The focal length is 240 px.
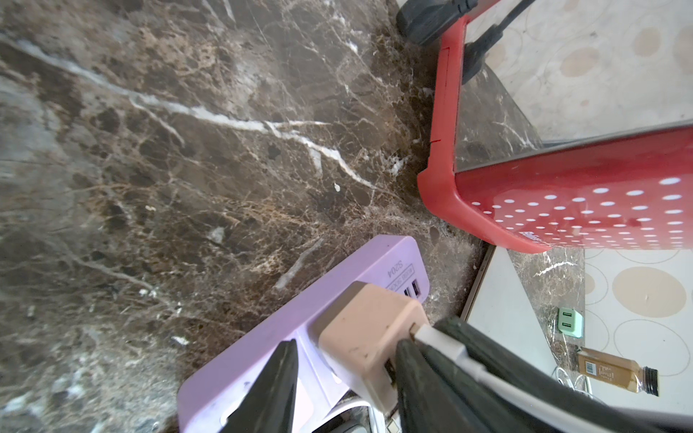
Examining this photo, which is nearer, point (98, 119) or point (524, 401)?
point (524, 401)

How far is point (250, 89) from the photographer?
0.143 metres

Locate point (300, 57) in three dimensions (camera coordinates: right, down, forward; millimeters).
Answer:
(-29, -100, 163)

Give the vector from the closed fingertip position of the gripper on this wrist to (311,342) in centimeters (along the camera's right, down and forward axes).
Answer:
(-1.6, 0.9, 2.6)

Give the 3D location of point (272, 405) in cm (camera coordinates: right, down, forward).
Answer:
(-1.9, 4.8, 6.6)

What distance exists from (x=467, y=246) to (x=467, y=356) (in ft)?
0.712

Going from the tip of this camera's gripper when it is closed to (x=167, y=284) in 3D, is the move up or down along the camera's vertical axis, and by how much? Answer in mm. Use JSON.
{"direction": "up", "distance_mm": 20}

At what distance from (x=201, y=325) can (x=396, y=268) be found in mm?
117

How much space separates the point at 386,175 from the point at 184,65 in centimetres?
14.9

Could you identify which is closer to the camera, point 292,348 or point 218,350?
point 292,348

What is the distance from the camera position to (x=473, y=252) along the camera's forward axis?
28.5 centimetres

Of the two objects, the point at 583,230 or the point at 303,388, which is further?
the point at 583,230

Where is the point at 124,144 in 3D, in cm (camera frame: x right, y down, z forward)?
(-9.9, -3.0, 10.9)

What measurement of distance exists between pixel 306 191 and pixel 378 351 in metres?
0.101

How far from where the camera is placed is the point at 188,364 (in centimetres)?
11.9

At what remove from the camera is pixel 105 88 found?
0.106 meters

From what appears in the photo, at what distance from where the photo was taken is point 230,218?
0.437 feet

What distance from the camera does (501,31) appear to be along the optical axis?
206 millimetres

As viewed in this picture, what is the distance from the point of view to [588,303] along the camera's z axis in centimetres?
62.6

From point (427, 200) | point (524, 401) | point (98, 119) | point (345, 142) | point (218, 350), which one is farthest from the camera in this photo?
point (427, 200)

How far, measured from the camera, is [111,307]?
10.4 centimetres

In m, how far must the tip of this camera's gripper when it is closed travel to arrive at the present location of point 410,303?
0.034

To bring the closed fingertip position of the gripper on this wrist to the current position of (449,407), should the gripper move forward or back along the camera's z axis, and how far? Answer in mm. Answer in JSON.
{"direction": "back", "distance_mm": 33}

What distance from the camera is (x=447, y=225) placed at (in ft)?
0.837

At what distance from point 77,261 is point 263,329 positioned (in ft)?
0.273

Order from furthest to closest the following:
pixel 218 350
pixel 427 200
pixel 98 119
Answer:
pixel 427 200, pixel 218 350, pixel 98 119

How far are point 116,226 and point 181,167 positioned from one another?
36 mm
